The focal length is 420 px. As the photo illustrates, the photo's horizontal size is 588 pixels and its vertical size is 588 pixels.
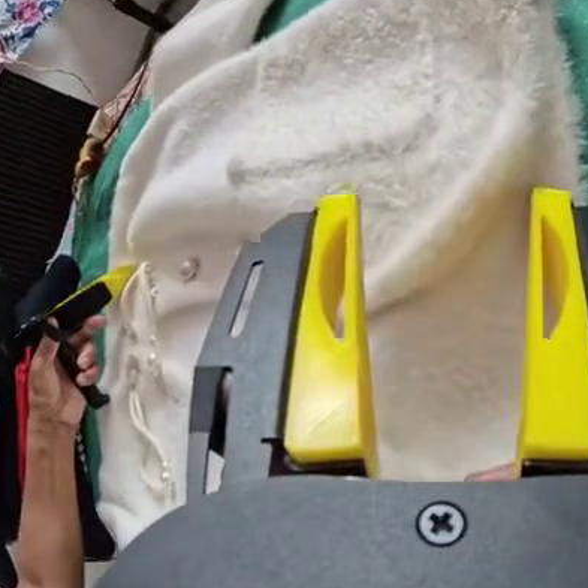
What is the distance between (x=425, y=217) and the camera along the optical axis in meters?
0.176

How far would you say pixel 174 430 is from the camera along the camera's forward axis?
423 millimetres

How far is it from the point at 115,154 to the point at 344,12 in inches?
27.50

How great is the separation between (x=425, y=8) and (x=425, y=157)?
3.53 inches

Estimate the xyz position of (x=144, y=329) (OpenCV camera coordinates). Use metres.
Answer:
(-0.169, 0.043, 0.481)

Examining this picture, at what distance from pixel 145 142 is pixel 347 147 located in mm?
312

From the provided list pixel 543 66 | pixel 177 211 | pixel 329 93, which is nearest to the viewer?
pixel 543 66

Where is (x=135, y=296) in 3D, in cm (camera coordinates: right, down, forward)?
(-19.0, 0.9, 50.9)

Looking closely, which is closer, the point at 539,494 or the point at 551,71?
the point at 539,494

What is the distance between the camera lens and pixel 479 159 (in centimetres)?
15.0

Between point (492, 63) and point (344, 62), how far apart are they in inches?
4.80

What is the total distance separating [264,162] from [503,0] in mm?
191

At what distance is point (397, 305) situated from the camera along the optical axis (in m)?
0.194

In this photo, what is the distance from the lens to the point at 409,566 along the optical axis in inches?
1.85

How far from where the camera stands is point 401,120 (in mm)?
201

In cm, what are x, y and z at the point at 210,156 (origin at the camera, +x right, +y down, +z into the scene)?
(-7.5, -11.1, 35.1)

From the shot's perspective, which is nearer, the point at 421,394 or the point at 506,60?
the point at 506,60

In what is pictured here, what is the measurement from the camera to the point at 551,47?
0.130 meters

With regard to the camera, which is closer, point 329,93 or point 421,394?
point 421,394

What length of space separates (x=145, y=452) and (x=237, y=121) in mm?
369

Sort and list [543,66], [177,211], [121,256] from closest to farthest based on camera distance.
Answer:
[543,66] < [177,211] < [121,256]

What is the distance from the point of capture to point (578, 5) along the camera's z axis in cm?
14.4

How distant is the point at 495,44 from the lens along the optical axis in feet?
0.465
